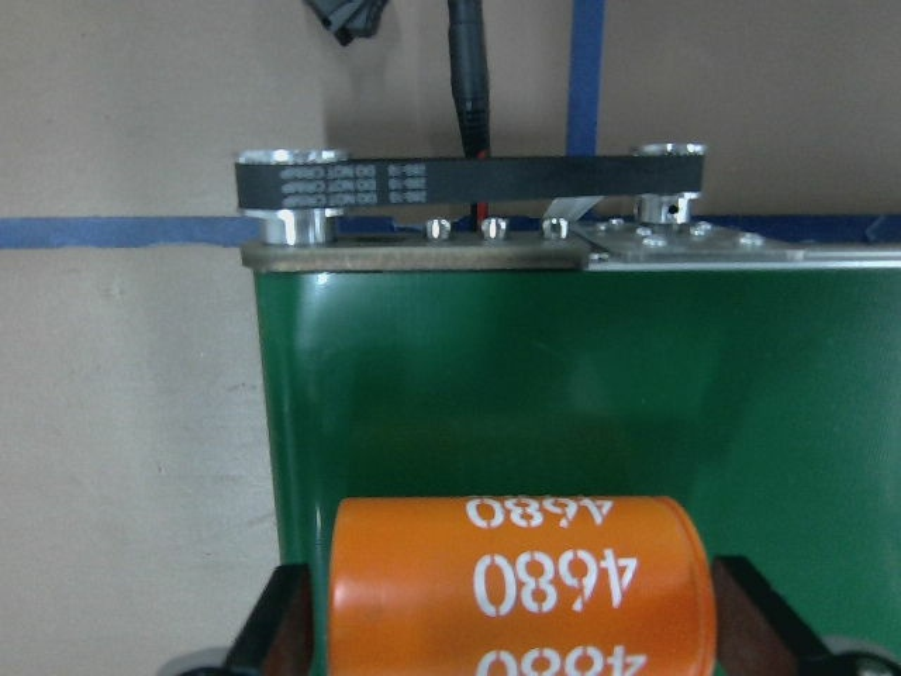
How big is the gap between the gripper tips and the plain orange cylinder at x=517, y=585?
The fingertips are 1.0 in from the plain orange cylinder at x=517, y=585.
